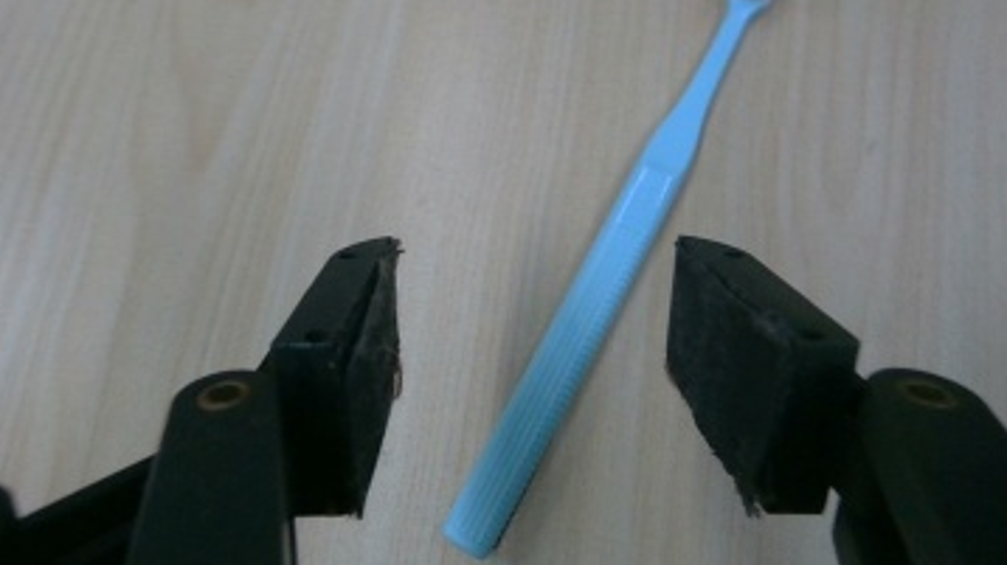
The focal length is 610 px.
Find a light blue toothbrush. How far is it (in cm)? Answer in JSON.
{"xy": [623, 274], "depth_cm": 15.1}
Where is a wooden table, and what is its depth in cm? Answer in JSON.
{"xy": [144, 71], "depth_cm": 19.3}
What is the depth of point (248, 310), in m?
0.17
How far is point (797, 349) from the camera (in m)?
0.07
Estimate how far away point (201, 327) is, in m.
0.17
